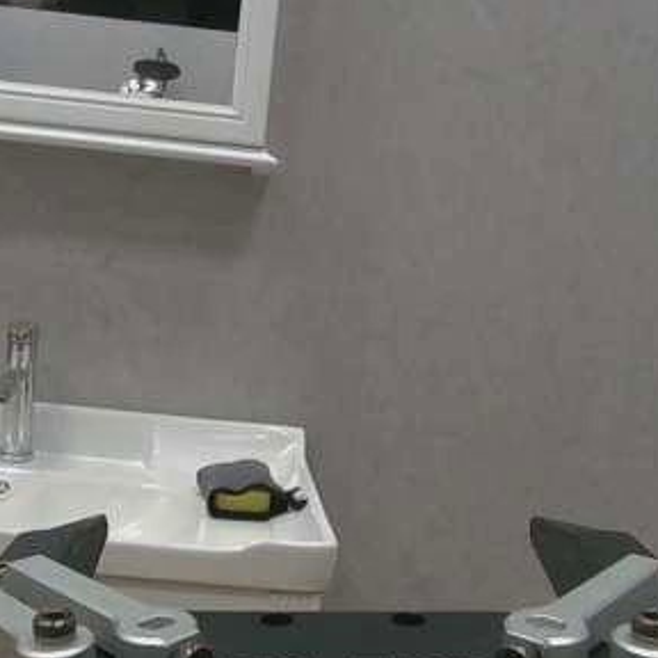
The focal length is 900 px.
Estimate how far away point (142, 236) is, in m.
1.277
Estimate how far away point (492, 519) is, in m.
1.330
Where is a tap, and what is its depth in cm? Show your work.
Location: (17, 384)
Edge pixels: (12, 462), (17, 323)
Size in pixels = √((17 − 12)² + (462 − 323)²) = 139 px
True size ≈ 19.4 cm
Distance from the camera = focal length × true size ÷ size in pixels = 900 × 19.4 ÷ 139 = 125.6 cm
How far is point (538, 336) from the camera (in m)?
1.311
